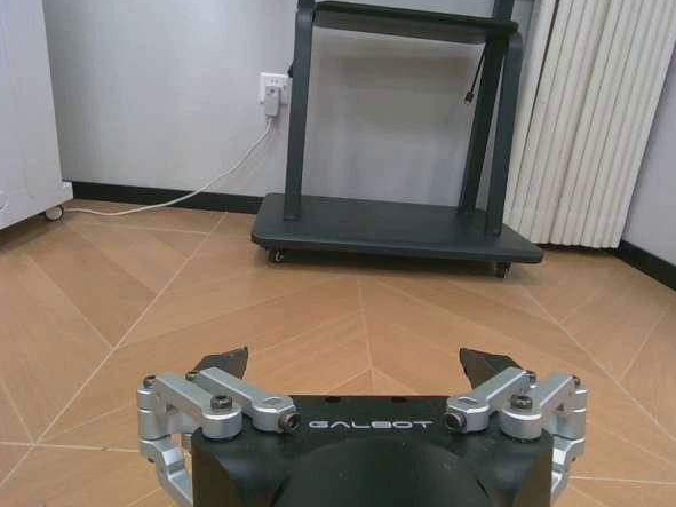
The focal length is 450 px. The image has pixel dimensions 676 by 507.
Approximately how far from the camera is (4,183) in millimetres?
943

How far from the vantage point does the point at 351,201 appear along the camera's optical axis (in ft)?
4.473

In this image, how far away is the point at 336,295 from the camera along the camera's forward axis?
93.6 cm

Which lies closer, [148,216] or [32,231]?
[32,231]

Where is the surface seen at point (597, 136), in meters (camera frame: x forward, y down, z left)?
(1.249, -0.327, -0.726)

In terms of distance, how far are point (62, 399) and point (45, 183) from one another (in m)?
0.750

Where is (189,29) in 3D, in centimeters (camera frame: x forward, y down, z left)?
(127.6, -64.7, 42.8)

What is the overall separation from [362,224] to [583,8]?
796mm

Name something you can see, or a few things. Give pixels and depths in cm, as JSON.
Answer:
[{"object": "TV stand", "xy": [396, 222], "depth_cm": 118.9}]

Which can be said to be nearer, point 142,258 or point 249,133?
point 142,258

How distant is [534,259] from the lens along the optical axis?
1055 mm

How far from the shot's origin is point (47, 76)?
106.8 centimetres

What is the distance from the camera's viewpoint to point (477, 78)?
1.229m

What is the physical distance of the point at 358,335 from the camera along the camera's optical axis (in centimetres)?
78.8

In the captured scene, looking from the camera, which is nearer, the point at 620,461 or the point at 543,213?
the point at 620,461

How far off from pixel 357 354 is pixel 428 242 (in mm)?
421

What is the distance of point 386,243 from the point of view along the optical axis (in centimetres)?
103.0

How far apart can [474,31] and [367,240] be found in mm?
584
